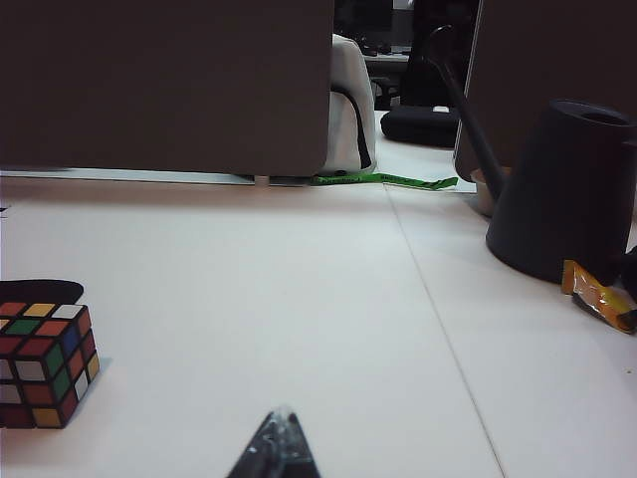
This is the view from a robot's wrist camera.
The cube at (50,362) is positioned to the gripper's left.
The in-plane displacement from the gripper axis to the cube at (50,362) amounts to 15.9 cm left and 12.6 cm down.
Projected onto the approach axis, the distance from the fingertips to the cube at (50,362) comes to 12.9 cm.
